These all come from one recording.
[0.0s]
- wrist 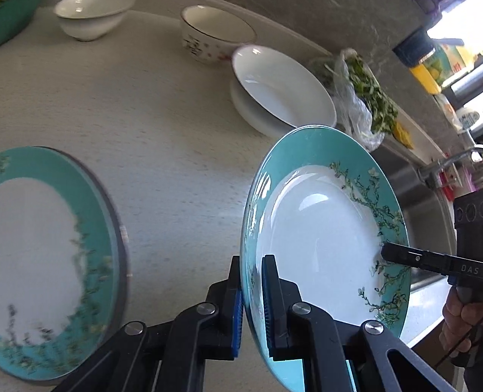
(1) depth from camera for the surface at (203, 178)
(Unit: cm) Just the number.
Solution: 24.0
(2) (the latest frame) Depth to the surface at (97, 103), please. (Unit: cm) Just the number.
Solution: 22.1
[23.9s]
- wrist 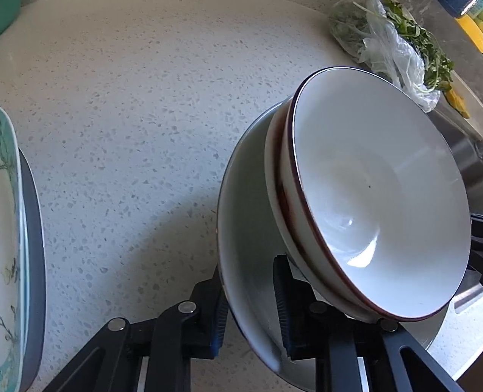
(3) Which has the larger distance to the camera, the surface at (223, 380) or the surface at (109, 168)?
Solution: surface at (109, 168)
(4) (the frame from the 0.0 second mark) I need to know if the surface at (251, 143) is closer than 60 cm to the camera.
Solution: yes
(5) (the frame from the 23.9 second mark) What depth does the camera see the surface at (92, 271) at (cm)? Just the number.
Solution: 12.9
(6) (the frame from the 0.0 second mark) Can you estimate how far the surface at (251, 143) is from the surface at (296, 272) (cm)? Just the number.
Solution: 18.3
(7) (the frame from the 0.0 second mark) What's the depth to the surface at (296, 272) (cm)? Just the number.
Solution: 15.4
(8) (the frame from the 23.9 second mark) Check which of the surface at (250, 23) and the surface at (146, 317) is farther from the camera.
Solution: surface at (250, 23)
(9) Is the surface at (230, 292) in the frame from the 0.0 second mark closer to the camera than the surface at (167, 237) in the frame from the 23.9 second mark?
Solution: yes
